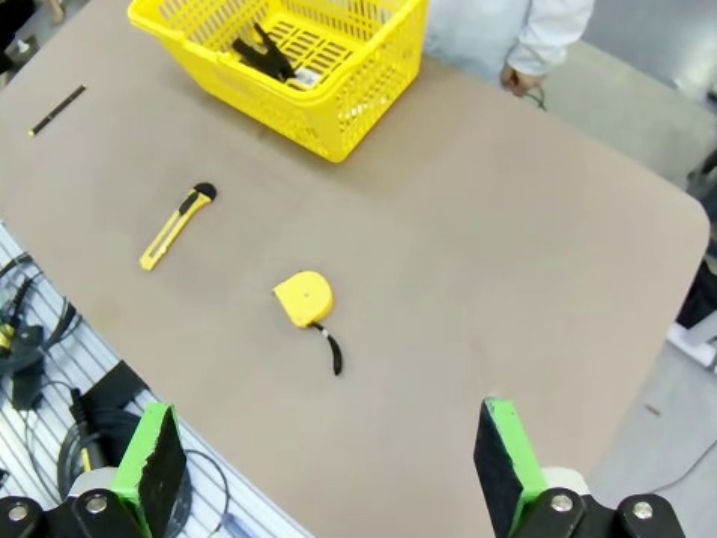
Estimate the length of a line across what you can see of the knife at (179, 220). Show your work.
Physical size ≈ 14.6 cm
Endpoints: (139, 266), (211, 185)
Size in pixels = √((211 − 139)² + (266 − 185)²) = 108 px
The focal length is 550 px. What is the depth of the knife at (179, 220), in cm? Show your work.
Distance = focal length × physical size / size in pixels = 550 × 14.6 / 108 = 74.4 cm
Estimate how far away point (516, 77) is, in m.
0.88
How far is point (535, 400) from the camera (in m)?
0.55
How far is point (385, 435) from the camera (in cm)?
56.5
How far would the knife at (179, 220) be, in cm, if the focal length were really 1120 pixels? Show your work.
Distance = focal length × physical size / size in pixels = 1120 × 14.6 / 108 = 151.4 cm
